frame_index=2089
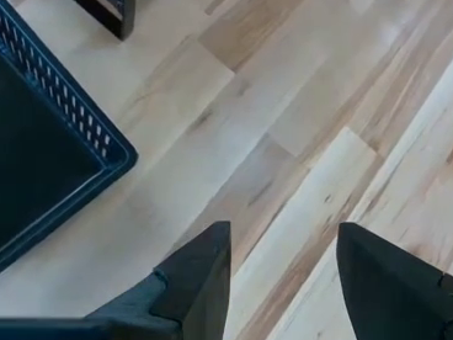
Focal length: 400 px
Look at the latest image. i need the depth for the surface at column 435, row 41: 33.8 cm
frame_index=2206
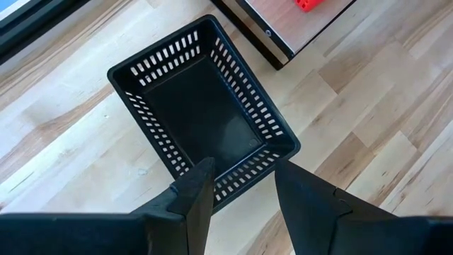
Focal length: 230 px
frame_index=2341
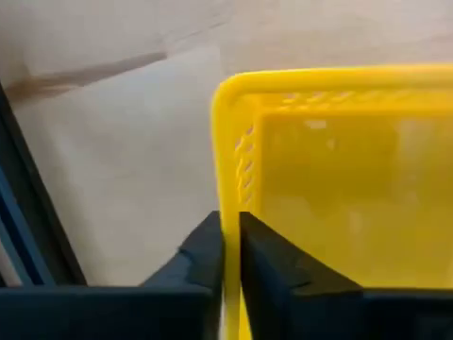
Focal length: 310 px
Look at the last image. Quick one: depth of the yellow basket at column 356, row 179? 13.5 cm
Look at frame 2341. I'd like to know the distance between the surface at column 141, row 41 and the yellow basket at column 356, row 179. 11.4 cm
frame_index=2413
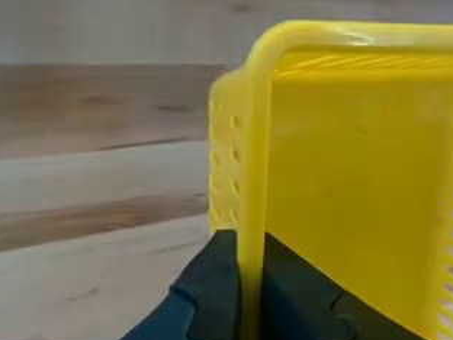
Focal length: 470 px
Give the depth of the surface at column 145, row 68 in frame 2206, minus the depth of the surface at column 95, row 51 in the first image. -5.0 cm
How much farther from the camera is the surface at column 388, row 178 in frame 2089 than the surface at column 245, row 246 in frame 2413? 22.0 cm
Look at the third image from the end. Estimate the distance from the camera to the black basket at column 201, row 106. 25.8 cm
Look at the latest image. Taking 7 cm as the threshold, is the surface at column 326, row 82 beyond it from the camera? Yes
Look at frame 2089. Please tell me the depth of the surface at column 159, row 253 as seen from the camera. 26.2 cm
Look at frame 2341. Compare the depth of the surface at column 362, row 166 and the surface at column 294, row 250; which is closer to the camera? The surface at column 294, row 250
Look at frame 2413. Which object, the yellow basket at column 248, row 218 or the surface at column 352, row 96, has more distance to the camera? The surface at column 352, row 96
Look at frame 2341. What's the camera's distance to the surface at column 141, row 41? 13.8 cm
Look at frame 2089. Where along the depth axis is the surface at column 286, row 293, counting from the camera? 27.5 cm
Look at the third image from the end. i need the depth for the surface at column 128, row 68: 20.9 cm
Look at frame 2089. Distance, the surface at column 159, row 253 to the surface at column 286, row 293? 9.2 cm
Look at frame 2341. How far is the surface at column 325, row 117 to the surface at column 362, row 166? 2.7 cm
